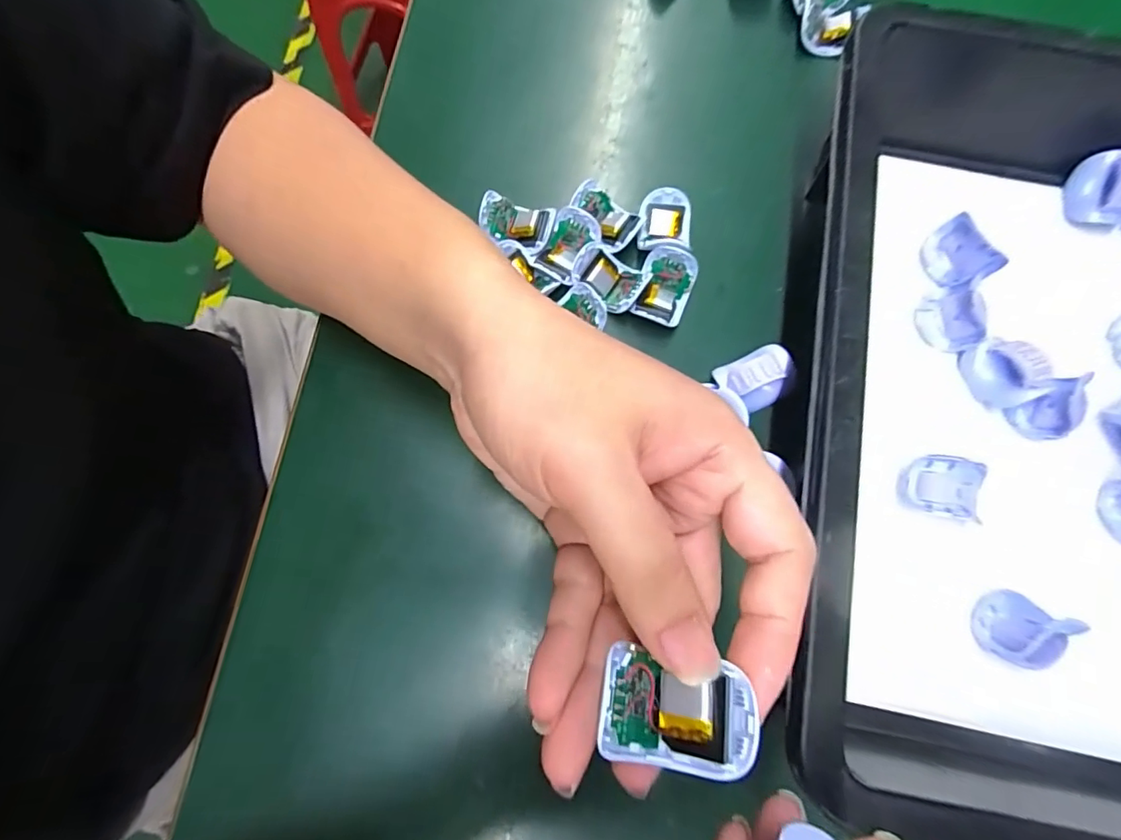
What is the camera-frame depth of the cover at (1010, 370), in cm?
27.2
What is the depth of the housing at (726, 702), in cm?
14.5
